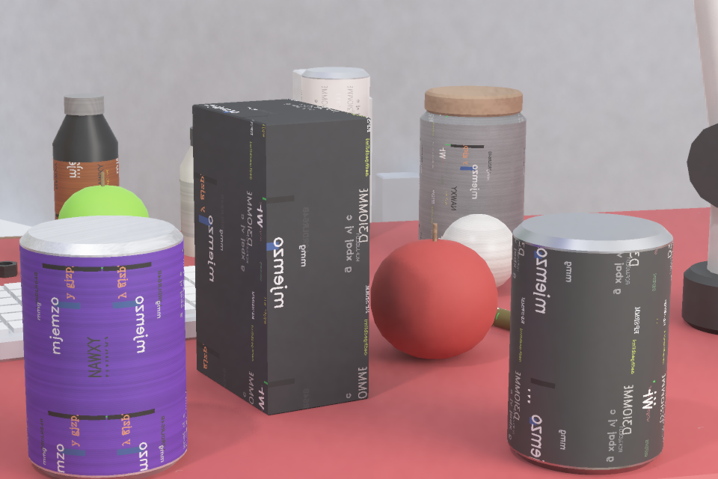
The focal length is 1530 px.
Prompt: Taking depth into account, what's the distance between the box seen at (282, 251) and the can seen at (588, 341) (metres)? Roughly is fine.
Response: about 0.17 meters

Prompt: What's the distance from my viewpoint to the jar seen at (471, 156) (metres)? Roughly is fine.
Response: about 1.09 meters

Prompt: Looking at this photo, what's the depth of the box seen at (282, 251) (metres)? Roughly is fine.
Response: about 0.77 meters

